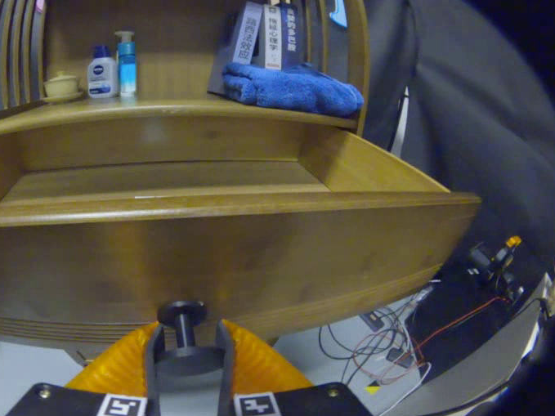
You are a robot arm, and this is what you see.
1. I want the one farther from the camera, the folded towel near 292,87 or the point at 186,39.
the point at 186,39
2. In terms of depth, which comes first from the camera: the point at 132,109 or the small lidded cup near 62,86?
the point at 132,109
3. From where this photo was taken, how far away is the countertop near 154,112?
25.1 centimeters
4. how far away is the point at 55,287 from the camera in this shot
9.4 centimeters
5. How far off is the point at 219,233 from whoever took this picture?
11.3 centimeters
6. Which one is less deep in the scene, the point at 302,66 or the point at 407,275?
the point at 407,275
